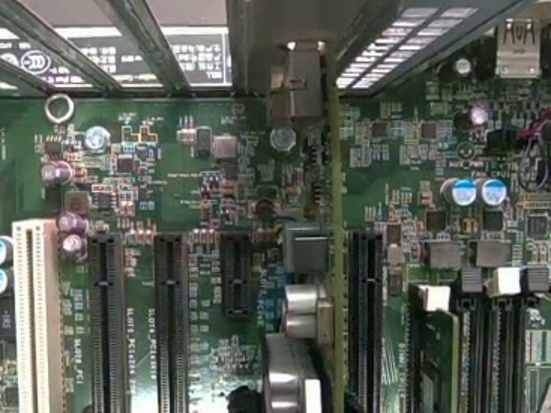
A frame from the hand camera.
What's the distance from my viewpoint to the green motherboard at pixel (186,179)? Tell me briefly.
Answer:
18.7 cm or so.
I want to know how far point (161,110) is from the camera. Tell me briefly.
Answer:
It's about 18.6 cm away.
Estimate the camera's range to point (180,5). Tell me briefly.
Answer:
It's roughly 9.9 cm from the lens.
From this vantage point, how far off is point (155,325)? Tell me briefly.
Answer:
About 18.7 cm from the camera.
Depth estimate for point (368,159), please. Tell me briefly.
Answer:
That's 19.0 cm.
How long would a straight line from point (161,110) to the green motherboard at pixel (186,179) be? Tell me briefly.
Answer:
It comes to 2.3 cm.
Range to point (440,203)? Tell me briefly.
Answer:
Point (440,203) sits about 19.2 cm away.
